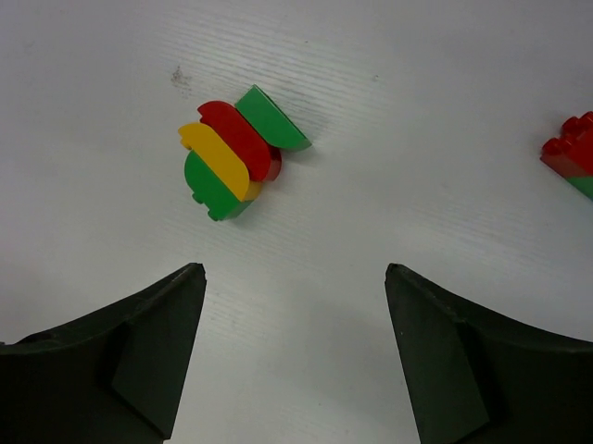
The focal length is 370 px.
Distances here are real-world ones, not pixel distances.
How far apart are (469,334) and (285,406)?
0.236 m

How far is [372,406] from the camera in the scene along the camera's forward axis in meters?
0.265

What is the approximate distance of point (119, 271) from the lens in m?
0.292

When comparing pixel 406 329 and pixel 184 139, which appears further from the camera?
pixel 184 139

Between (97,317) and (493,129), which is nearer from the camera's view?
(97,317)

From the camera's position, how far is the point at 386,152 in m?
0.245

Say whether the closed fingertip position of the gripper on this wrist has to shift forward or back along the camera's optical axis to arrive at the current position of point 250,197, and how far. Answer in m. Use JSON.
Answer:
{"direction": "forward", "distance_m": 0.100}

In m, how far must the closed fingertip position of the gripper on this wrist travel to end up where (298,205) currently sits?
0.115

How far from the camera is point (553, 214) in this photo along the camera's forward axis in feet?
0.755

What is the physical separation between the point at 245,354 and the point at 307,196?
0.429 feet

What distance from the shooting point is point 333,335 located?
26.5 centimetres

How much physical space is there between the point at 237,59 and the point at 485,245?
0.212m

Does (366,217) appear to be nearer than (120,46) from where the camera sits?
Yes

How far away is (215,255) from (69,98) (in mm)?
170

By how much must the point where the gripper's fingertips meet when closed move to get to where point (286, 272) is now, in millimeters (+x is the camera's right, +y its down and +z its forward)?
(-5, 17, 118)

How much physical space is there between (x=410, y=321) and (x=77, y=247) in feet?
0.923

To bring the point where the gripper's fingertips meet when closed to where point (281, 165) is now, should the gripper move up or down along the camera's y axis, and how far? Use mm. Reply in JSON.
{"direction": "up", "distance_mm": 60}

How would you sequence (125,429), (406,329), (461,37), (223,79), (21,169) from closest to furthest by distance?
(125,429)
(406,329)
(461,37)
(223,79)
(21,169)

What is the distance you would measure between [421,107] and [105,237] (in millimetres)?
256

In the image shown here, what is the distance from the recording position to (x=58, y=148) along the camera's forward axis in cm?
29.1

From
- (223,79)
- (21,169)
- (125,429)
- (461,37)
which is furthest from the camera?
(21,169)

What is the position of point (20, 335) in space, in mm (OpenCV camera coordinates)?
(-239, 101, 317)

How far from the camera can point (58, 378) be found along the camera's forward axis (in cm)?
6.1

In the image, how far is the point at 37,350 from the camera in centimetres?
6.3

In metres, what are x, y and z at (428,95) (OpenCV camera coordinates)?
(0.088, -0.081, 0.236)

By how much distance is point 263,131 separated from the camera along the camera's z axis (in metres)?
0.227

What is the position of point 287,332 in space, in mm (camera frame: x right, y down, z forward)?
(-4, 83, 272)
